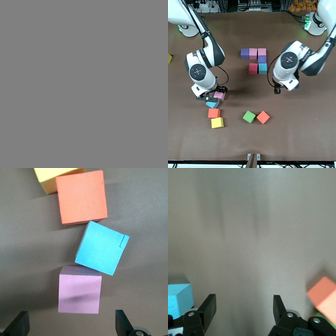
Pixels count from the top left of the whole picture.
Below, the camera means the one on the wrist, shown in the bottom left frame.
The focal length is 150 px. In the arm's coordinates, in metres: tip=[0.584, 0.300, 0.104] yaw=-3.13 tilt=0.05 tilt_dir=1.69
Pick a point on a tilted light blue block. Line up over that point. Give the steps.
Tilted light blue block: at (102, 248)
Spot straight below the gripper: (74, 295)
Offset right in the picture ≈ 0.040 m
Offset up in the picture ≈ 0.068 m
Picture right, in the arm's axes = (cos(yaw), sin(yaw)) = (cos(-3.13), sin(-3.13)) = (-1.000, -0.012)
Picture up, in the arm's axes = (-sin(yaw), cos(yaw)) = (0.012, -1.000)
Move = offset right × picture right + offset up × picture up = 0.040 × (-1.000, -0.012) + 0.068 × (0.012, -1.000) = (-0.039, -0.068) m
Target = tip + move = (0.584, 0.300) + (-0.039, -0.068) = (0.545, 0.232) m
Distance to move = √((-0.039)² + (-0.068)²) = 0.078 m
Lined up already (within 0.02 m)? 0.078 ≥ 0.02, so no
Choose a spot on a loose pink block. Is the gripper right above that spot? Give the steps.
Loose pink block: at (79, 294)
Spot straight below the gripper: (74, 295)
Offset right in the picture ≈ 0.009 m
Offset up in the picture ≈ 0.001 m
Picture right, in the arm's axes = (cos(yaw), sin(yaw)) = (cos(-3.13), sin(-3.13)) = (-1.000, -0.012)
Picture up, in the arm's axes = (-sin(yaw), cos(yaw)) = (0.012, -1.000)
Move = offset right × picture right + offset up × picture up = 0.009 × (-1.000, -0.012) + 0.001 × (0.012, -1.000) = (-0.009, -0.001) m
Target = tip + move = (0.584, 0.300) + (-0.009, -0.001) = (0.575, 0.299) m
Distance to move = √((-0.009)² + (-0.001)²) = 0.009 m
Lined up (within 0.02 m)? 0.009 < 0.02, so yes
